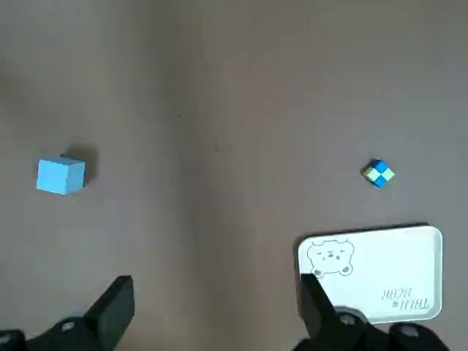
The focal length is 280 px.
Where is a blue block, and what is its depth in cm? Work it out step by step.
Position in the image: (61, 176)
Edge pixels: (59, 194), (63, 156)
Span in the image = √((63 − 59)² + (194 − 156)²) = 38 px
Actual span ≈ 7.9 cm
Distance = focal length × actual span ÷ span in the image = 280 × 7.9 ÷ 38 = 58.2 cm
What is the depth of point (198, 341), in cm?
66.1
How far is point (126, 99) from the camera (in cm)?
57.2
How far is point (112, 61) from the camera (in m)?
0.560
